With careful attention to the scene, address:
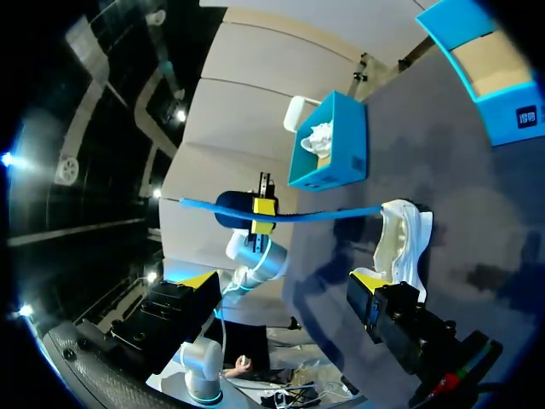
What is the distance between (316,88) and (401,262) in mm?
2207

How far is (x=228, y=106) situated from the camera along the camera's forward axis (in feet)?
5.662

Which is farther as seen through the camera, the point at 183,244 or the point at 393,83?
the point at 183,244

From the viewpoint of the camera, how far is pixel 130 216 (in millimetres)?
3863

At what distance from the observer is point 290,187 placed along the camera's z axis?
6.613 ft

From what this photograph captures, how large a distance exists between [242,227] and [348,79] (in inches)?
95.29

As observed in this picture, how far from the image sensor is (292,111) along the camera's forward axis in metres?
1.782

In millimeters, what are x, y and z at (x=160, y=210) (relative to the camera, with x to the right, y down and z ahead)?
(-1258, 4, 1510)

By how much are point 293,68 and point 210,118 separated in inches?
44.40

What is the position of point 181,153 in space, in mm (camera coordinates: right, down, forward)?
(-1138, -619, 1690)

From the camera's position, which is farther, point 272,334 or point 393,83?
point 272,334

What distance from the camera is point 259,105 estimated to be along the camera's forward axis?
1.803m

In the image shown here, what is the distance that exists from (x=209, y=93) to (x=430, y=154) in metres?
2.148

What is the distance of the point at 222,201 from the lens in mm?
303

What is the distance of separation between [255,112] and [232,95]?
34.4cm

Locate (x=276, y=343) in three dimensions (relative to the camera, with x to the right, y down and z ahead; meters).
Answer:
(-0.058, 0.957, 1.019)

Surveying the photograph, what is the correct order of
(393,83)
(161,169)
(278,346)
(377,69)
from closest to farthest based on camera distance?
(393,83) < (278,346) < (377,69) < (161,169)

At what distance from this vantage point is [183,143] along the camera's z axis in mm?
1740

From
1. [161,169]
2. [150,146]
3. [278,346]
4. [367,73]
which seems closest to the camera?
[278,346]

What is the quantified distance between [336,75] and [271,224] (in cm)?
236.2

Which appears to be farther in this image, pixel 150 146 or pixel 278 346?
pixel 150 146

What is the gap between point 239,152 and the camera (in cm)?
194.7

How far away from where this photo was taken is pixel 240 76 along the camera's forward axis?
5.226ft
